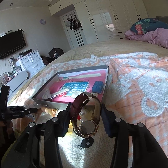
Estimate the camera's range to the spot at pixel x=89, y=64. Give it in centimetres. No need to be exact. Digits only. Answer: 51
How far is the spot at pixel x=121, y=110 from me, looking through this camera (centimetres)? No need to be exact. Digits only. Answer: 18
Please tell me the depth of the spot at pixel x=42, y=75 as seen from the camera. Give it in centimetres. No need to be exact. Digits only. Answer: 65
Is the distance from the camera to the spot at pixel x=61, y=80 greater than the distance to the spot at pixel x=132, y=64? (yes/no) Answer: yes
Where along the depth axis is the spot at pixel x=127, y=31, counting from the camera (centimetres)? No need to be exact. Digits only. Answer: 103
